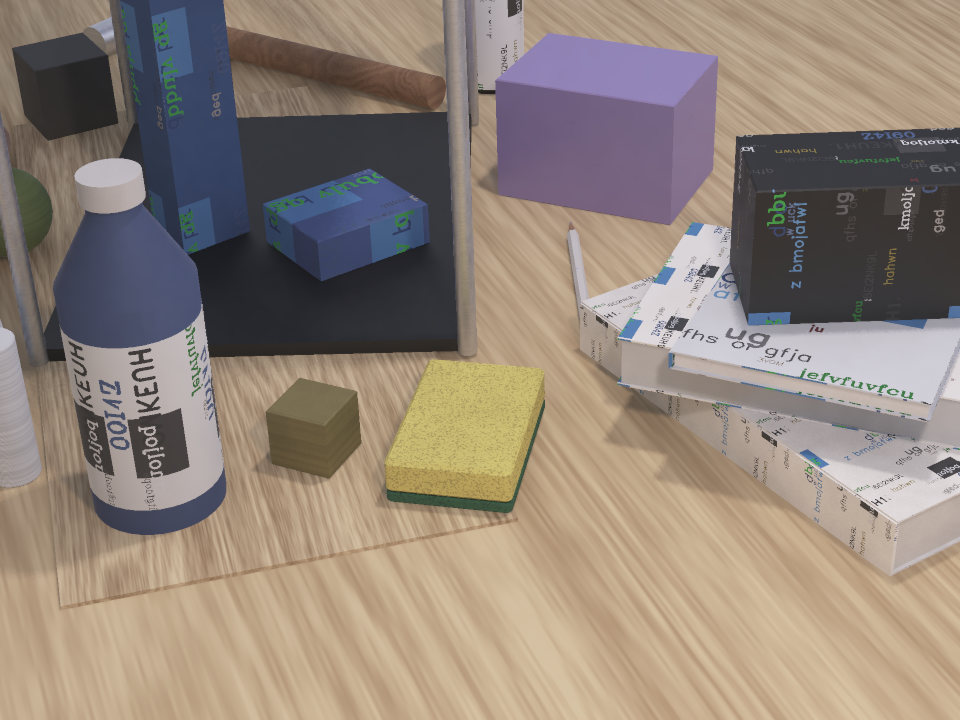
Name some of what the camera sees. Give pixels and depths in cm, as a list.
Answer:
- box (606, 126): 107.6 cm
- block (314, 427): 84.9 cm

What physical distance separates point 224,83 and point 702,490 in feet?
1.293

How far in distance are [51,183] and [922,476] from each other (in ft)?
2.137

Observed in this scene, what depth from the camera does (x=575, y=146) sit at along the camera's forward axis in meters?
1.094

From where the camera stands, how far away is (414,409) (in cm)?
87.1

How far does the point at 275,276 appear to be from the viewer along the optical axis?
103.1 centimetres

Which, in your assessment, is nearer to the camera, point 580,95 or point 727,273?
point 727,273

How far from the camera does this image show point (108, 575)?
0.804m

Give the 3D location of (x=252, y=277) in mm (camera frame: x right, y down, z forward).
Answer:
(-139, -50, 1031)

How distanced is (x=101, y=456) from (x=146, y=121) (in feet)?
0.954

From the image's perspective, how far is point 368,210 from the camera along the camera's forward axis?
1040mm

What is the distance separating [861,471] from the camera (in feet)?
2.645

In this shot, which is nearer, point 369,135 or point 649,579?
point 649,579

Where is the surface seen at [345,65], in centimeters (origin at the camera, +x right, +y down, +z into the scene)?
(-10.2, -22.4, 128.5)

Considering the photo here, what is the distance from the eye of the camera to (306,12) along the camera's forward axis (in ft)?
4.747

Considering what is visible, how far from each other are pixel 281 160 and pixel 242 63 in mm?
213

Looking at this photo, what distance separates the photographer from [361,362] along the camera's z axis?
95.9 cm

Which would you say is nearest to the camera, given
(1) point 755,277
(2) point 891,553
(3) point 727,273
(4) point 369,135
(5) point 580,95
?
(2) point 891,553
